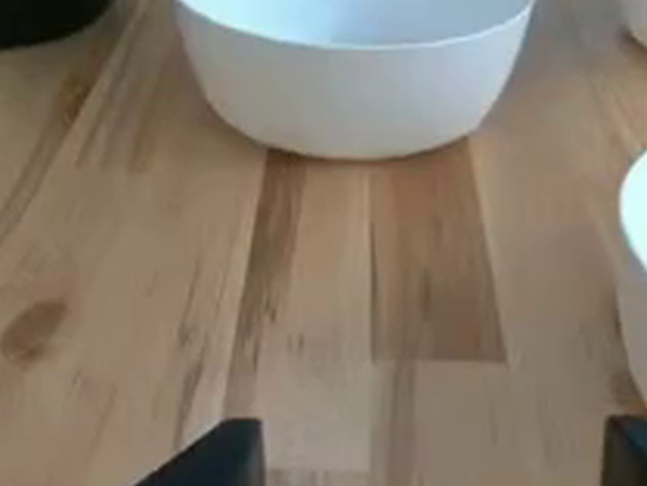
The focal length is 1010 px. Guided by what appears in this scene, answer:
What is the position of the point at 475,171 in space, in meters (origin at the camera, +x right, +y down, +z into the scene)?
(0.063, -0.029, 0.420)

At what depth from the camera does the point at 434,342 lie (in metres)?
0.32

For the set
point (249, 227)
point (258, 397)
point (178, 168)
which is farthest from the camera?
point (178, 168)

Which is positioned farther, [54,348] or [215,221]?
[215,221]

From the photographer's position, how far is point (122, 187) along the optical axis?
403mm

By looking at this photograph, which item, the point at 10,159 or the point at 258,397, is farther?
the point at 10,159

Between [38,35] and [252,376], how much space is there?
285 millimetres

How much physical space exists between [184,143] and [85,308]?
120 millimetres

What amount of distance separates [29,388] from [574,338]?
172 millimetres

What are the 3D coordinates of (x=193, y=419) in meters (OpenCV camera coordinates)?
(-0.038, 0.052, 0.291)

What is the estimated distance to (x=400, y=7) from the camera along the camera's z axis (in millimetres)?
494

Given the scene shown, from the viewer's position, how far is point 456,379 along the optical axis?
308mm

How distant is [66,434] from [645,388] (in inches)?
6.54

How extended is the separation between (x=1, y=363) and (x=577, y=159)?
25.3cm

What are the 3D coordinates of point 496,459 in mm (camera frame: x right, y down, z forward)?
(49, 61, 280)

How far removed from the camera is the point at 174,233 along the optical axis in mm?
375

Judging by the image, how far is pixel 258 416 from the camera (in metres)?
0.29

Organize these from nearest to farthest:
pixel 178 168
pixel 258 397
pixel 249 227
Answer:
pixel 258 397 → pixel 249 227 → pixel 178 168

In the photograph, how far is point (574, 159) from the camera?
1.420 feet

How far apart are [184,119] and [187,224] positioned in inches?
3.55

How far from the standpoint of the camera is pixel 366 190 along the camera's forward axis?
1.329 ft

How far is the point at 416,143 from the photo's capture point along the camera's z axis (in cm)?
41.8
